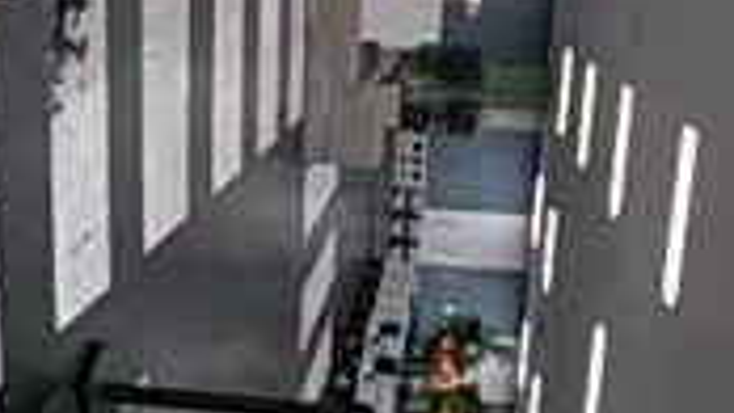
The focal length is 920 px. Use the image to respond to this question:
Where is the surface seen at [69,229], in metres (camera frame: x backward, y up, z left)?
(-2.560, -0.066, 0.851)

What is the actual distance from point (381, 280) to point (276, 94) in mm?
7393

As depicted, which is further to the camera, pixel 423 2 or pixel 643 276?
pixel 423 2

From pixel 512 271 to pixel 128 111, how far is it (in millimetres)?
11037

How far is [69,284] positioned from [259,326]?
2914 mm

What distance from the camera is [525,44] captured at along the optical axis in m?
13.177

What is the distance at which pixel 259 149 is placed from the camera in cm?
504.5

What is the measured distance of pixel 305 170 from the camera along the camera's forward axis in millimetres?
6847

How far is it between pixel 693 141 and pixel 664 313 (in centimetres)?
129.6

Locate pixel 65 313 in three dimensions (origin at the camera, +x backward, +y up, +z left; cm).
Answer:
(-258.8, -31.0, 87.1)

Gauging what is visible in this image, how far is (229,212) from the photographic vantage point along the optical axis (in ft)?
14.715

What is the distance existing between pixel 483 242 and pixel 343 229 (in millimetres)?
4508

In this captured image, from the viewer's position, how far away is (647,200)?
24.368ft

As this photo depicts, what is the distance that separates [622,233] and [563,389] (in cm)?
271.6

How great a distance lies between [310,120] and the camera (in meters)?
6.687

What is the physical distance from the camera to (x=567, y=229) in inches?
440.37

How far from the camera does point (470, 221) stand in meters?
13.595

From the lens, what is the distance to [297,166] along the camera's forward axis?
638.2 cm

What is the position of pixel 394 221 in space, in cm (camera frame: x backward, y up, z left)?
(-1375.0, -21.2, -37.8)
